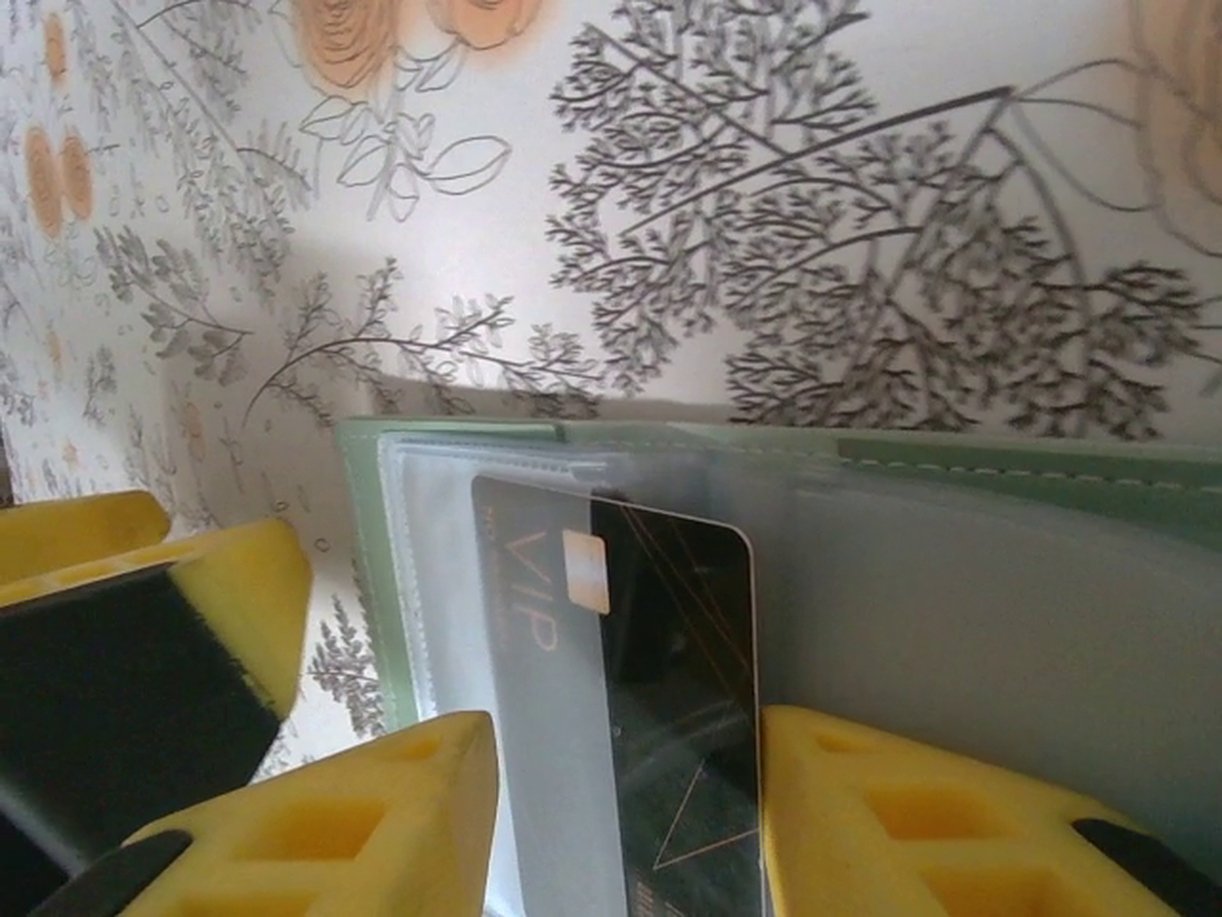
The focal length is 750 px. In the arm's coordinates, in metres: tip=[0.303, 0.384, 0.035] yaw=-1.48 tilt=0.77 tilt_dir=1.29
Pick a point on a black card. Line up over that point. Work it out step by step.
Black card: pixel (650, 612)
Spot straight below the gripper: (681, 706)
Offset right in the image ≈ -0.005 m
Offset up in the image ≈ 0.011 m
Image right, in the arm's axes = (cos(yaw), sin(yaw)) = (cos(-1.48), sin(-1.48)) = (0.091, -0.996)
Image up, in the arm's axes = (-sin(yaw), cos(yaw)) = (0.996, 0.091)
Move = offset right × image right + offset up × image up = -0.005 × (0.091, -0.996) + 0.011 × (0.996, 0.091) = (0.011, 0.006) m
Goal = tip + move = (0.303, 0.384) + (0.011, 0.006) = (0.314, 0.390) m
Length of the move = √(0.011² + 0.006²) = 0.013 m
Already lined up (within 0.02 m)? 0.013 < 0.02, so yes
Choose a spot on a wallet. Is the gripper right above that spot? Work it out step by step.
Wallet: pixel (993, 554)
Spot straight below the gripper: (681, 706)
Offset right in the image ≈ 0.037 m
Offset up in the image ≈ 0.028 m
Image right, in the arm's axes = (cos(yaw), sin(yaw)) = (cos(-1.48), sin(-1.48)) = (0.091, -0.996)
Image up, in the arm's axes = (-sin(yaw), cos(yaw)) = (0.996, 0.091)
Move = offset right × image right + offset up × image up = 0.037 × (0.091, -0.996) + 0.028 × (0.996, 0.091) = (0.031, -0.034) m
Goal = tip + move = (0.303, 0.384) + (0.031, -0.034) = (0.334, 0.350) m
Length of the move = √(0.031² + (-0.034)²) = 0.046 m
Lined up (within 0.02 m)? 0.046 ≥ 0.02, so no
